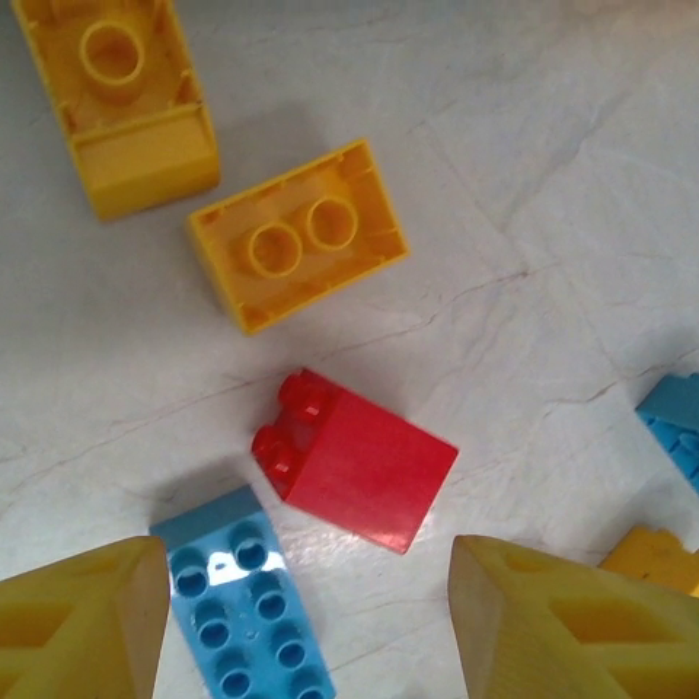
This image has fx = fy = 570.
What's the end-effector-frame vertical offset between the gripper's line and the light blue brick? Moving 5.4cm down aligns it.
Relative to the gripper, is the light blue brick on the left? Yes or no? Yes.
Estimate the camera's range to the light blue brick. 15.0cm, roughly.
